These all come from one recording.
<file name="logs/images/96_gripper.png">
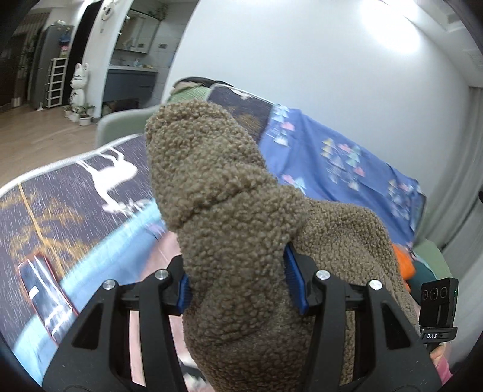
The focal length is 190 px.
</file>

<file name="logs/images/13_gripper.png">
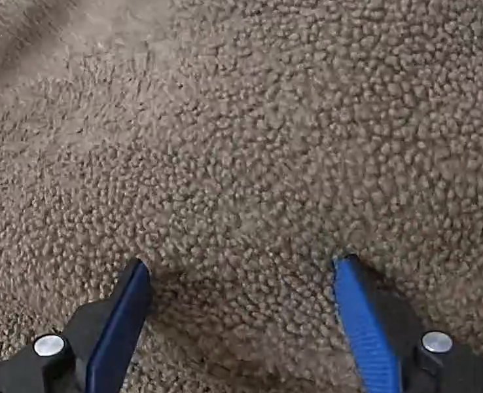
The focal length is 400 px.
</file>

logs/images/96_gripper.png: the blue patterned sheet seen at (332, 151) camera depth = 107.4 centimeters.
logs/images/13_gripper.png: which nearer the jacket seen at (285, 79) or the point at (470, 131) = The point at (470, 131).
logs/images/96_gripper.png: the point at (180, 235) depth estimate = 8.4 centimeters.
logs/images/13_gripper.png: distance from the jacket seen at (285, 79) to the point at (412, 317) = 7.9 centimeters.
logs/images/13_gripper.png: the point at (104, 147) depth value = 13.5 centimeters.
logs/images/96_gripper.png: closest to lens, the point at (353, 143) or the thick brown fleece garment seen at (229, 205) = The thick brown fleece garment seen at (229, 205).
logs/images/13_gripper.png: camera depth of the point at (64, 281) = 12.6 centimeters.
